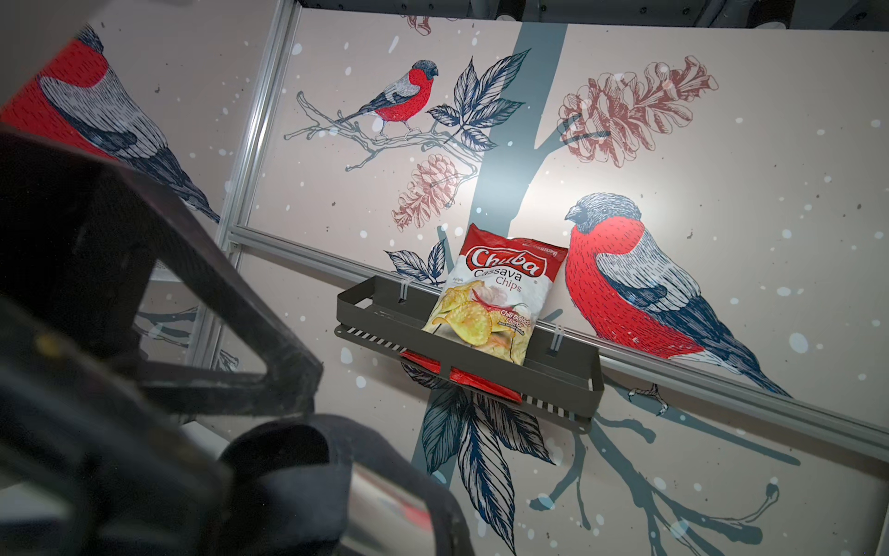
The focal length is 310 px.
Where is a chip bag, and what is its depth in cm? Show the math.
Position in the image: (498, 284)
Edge pixels: (451, 272), (541, 308)
Size in pixels = sqrt((541 - 451)^2 + (308 - 272)^2) = 97 px
Real size ≈ 16.0 cm
Depth = focal length * real size / size in pixels = 310 * 16.0 / 97 = 51.1 cm
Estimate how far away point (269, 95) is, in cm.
73.1
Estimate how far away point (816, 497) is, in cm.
45.1
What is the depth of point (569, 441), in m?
0.55
